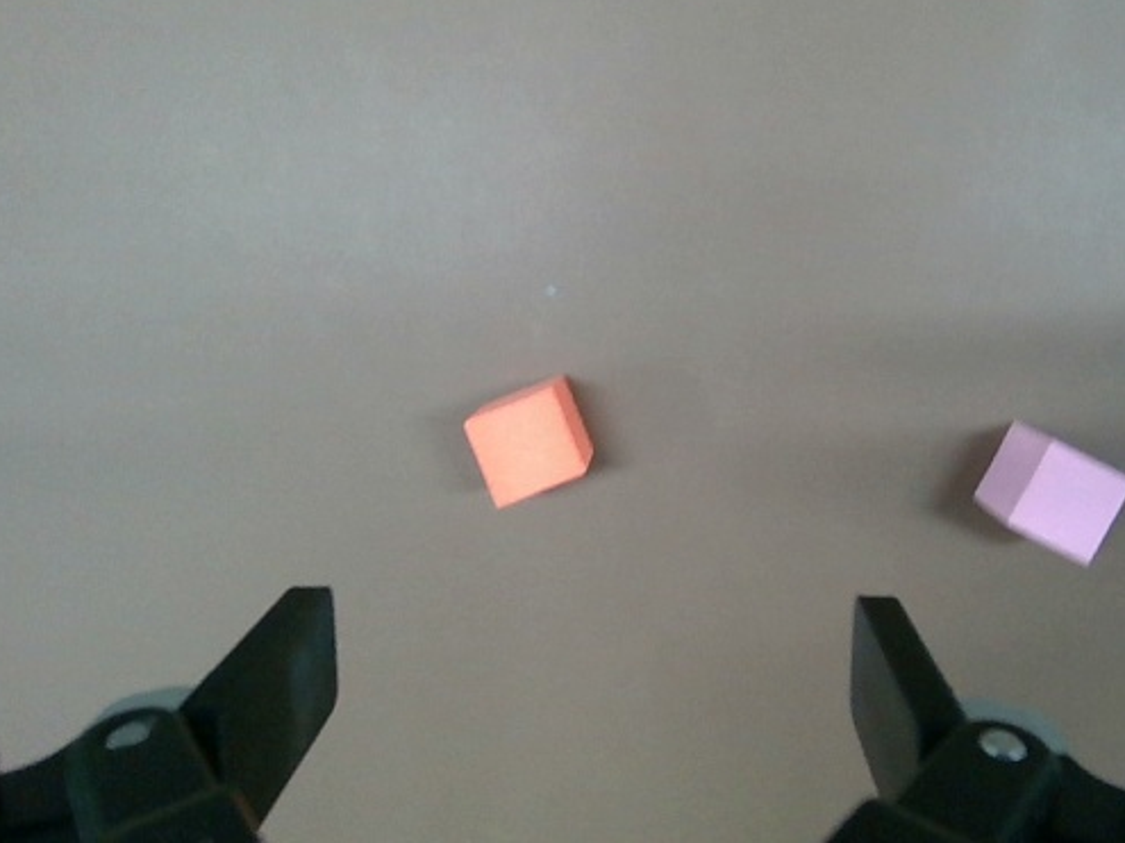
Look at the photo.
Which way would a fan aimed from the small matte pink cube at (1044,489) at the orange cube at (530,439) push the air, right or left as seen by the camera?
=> Left.
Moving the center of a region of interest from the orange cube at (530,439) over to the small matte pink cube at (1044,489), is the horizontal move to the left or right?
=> Right.
